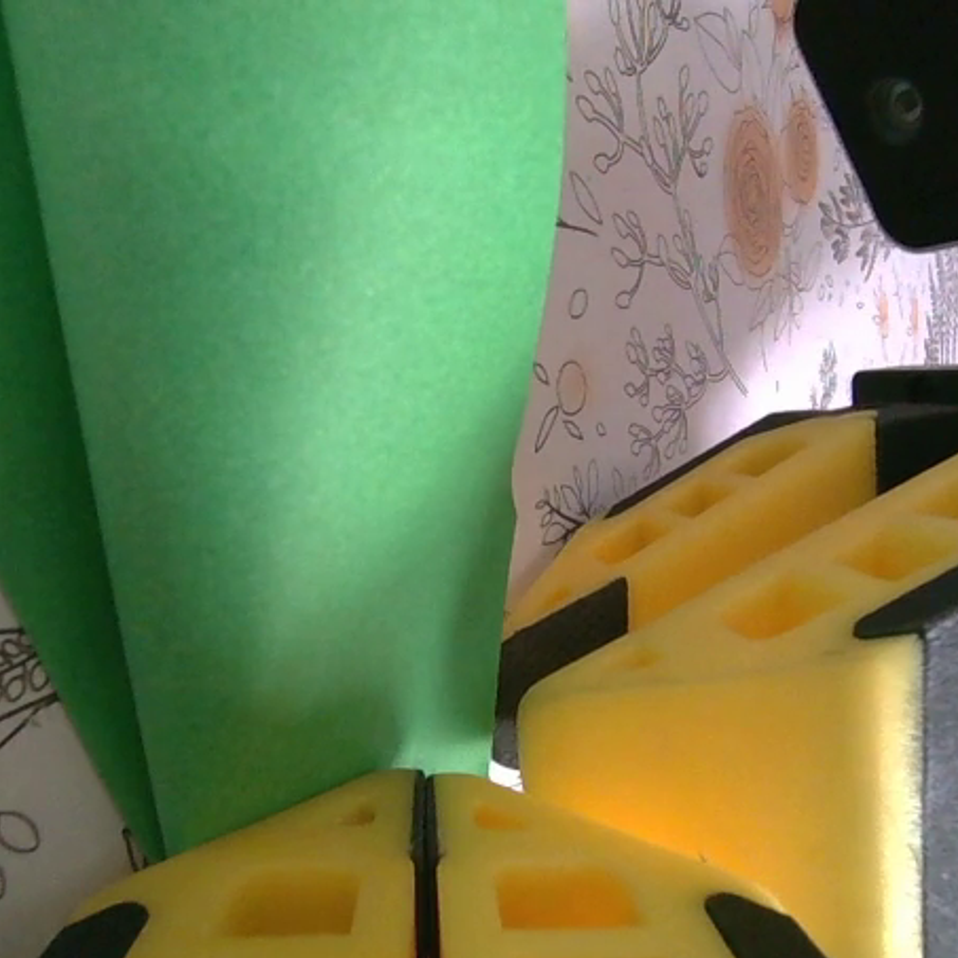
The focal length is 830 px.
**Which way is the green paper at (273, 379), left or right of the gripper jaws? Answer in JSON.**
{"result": "left"}

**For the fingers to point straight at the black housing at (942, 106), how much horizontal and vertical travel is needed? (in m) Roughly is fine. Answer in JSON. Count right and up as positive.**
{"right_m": 0.07, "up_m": 0.07}

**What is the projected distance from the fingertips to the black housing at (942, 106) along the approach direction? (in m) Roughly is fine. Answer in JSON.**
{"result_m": 0.05}

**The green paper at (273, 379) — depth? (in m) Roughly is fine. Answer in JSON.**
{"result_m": 0.07}

